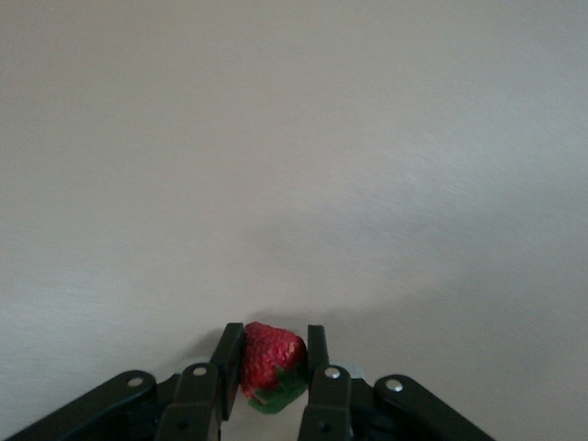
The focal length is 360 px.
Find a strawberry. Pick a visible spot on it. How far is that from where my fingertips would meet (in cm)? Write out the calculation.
Where the fingertips would meet: at (274, 359), depth ~ 16.4 cm
Strawberry: at (274, 372), depth ~ 13.6 cm
Ahead = object depth - fingertip depth = 13.6 - 16.4 = -2.8 cm
Right of the fingertips ~ 0.2 cm
Down from the fingertips ~ -0.5 cm
Distance = sqrt(ahead**2 + right**2 + down**2) = sqrt((-2.8)**2 + 0.2**2 + (-0.5)**2) = 2.9 cm
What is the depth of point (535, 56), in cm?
22.5
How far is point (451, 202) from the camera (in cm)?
20.0
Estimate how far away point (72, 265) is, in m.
0.167
